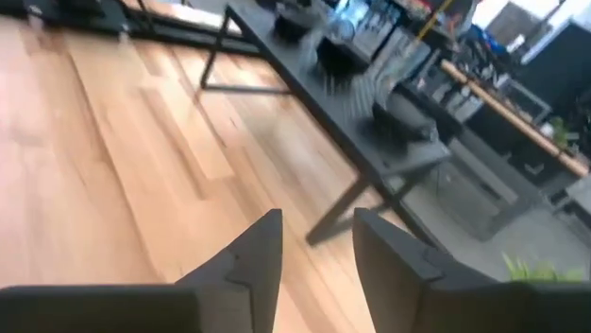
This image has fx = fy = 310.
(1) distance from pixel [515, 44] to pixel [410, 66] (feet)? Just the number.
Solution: 4.0
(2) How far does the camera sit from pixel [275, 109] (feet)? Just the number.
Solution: 1.9
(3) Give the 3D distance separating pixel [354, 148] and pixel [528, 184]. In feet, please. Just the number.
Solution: 7.7
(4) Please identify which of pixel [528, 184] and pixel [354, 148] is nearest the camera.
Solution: pixel [354, 148]
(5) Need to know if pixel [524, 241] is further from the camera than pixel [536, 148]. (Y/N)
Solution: Y
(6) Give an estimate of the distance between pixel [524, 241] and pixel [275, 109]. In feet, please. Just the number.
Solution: 9.9
